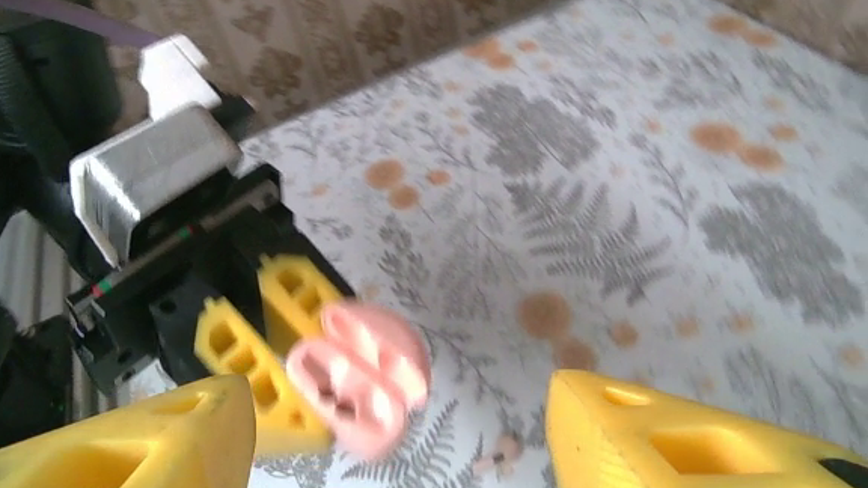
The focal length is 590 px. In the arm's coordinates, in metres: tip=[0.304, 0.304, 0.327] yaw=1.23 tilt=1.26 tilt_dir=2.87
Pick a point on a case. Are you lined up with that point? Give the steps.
Case: pixel (359, 387)
Where the gripper would land if it went straight down: below the image
Offset right in the image: about -0.033 m
Offset up in the image: about 0.054 m
Image right, in the arm's axes = (cos(yaw), sin(yaw)) = (cos(1.23), sin(1.23)) = (0.334, 0.942)
Image up, in the arm's axes = (-sin(yaw), cos(yaw)) = (-0.942, 0.334)
Move = offset right * image right + offset up * image up = -0.033 * (0.334, 0.942) + 0.054 * (-0.942, 0.334) = (-0.062, -0.013) m
Target = tip + move = (0.304, 0.304) + (-0.062, -0.013) = (0.242, 0.291) m
Length of the move = sqrt((-0.062)^2 + (-0.013)^2) = 0.063 m
Lined up (within 0.02 m)? 0.063 >= 0.02, so no
